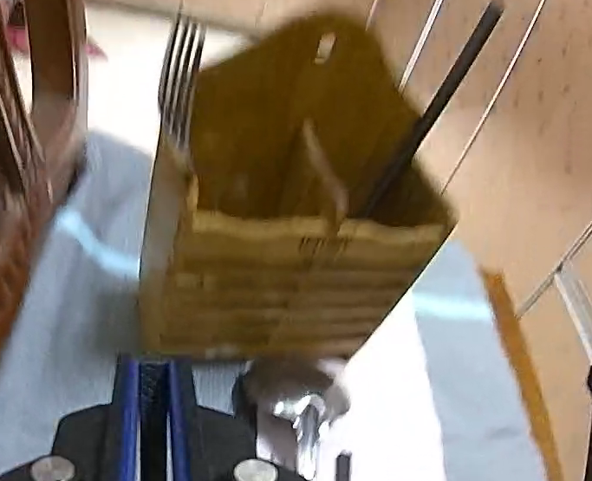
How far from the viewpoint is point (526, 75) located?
100.8 cm

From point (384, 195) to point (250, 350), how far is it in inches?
4.87

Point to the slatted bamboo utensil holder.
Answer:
[280,239]

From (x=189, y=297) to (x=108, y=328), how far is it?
0.09 meters

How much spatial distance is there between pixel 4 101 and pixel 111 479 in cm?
17.1

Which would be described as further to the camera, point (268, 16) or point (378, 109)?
point (268, 16)

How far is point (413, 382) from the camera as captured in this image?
368 millimetres

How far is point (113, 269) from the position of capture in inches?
13.81

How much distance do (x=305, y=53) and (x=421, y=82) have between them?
1.28 metres

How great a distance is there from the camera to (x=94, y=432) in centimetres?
8.5

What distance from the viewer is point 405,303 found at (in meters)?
0.41

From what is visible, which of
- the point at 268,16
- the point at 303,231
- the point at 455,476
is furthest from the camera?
the point at 268,16

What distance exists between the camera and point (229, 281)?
261mm

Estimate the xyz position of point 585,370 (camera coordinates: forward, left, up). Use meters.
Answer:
(0.778, -0.496, -0.207)

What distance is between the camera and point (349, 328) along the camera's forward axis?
0.33m

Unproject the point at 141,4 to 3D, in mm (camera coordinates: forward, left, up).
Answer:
(1634, 488, 807)

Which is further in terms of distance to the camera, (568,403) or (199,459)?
(568,403)

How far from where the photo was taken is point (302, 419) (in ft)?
0.95
